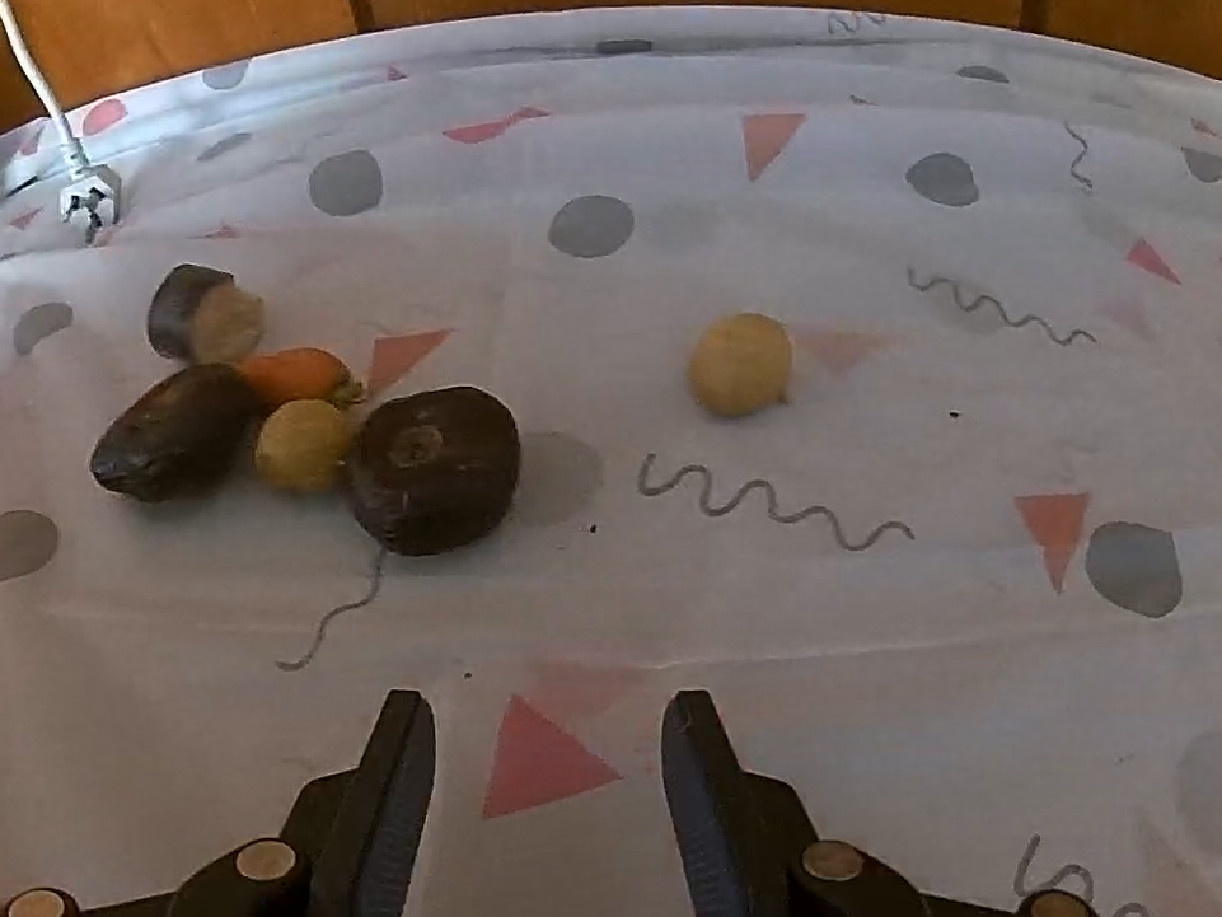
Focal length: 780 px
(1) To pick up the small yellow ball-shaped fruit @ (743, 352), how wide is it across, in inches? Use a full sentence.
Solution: A grasp on the small yellow ball-shaped fruit @ (743, 352) requires a jaw opening of about 1.0 in.
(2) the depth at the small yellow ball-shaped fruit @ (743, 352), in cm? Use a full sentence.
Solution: From where the picture was taken, the small yellow ball-shaped fruit @ (743, 352) is about 19.2 cm away.
